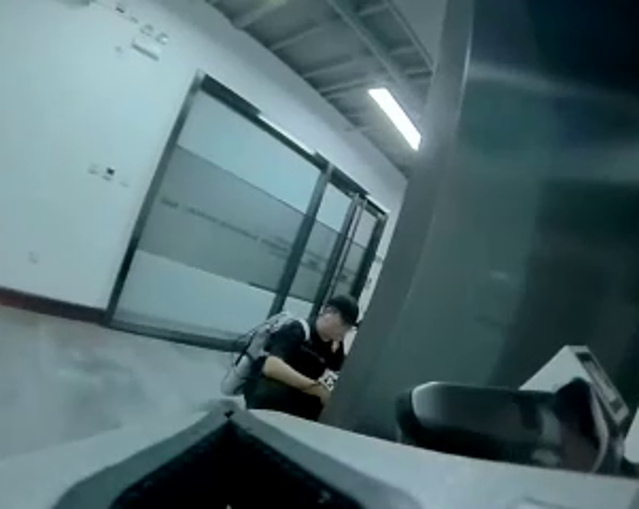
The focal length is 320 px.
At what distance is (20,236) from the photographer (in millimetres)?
1755

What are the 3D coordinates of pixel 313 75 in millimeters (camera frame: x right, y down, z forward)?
(2, -2043, 3441)

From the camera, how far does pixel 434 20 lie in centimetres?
190.8

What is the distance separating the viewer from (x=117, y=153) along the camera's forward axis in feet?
7.346

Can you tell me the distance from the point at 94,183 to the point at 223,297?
178.4cm

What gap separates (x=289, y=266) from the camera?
3.936m

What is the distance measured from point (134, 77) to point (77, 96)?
0.527 metres

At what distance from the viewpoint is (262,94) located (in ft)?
10.446

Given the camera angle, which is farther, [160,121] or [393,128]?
[393,128]

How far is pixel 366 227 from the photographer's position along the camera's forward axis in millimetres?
4829

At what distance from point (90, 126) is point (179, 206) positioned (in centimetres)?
107.8

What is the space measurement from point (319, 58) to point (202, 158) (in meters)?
1.665

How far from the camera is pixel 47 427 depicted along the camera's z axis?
3.379ft

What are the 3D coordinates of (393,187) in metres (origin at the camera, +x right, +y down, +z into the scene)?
(1.228, -1.081, 5.320)

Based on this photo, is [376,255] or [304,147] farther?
[376,255]

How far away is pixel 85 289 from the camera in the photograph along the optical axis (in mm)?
2220

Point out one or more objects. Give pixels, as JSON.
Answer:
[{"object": "seated person", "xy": [311, 350]}]

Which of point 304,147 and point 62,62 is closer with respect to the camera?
point 62,62
